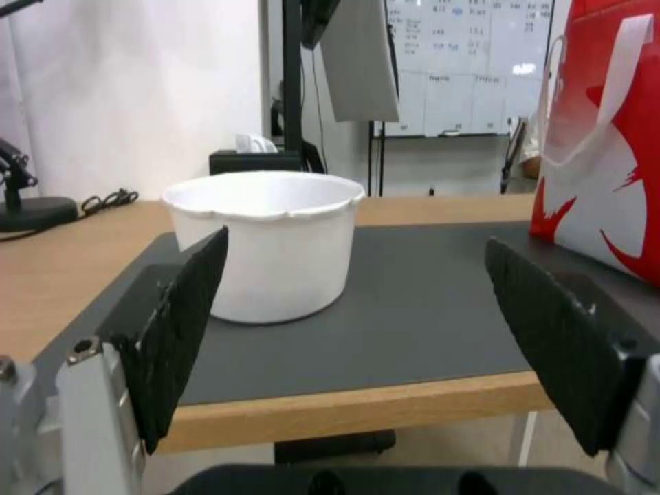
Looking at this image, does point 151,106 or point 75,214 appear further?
point 151,106

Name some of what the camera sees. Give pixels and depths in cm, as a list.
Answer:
- takeout bag (605, 157): 42.1 cm
- bowl (276, 240): 31.4 cm

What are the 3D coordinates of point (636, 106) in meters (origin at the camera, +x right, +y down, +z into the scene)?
(0.354, -0.120, 0.382)

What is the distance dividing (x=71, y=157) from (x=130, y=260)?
0.478 metres

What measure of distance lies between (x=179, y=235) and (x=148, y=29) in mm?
632

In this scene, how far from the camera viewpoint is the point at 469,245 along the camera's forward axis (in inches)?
22.43

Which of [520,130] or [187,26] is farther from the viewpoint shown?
[520,130]

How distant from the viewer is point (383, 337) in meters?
0.336

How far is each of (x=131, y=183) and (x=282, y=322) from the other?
678mm

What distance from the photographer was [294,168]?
2.500 ft

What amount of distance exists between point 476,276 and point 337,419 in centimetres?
28.2

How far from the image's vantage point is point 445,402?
281 millimetres

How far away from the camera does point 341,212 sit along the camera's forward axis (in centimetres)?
34.6

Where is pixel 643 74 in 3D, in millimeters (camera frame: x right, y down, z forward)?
(352, -145, 373)

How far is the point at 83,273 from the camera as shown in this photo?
45.6cm

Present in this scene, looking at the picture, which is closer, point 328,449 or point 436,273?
point 436,273

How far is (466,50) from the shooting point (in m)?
2.875

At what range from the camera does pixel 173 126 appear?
2.685 feet
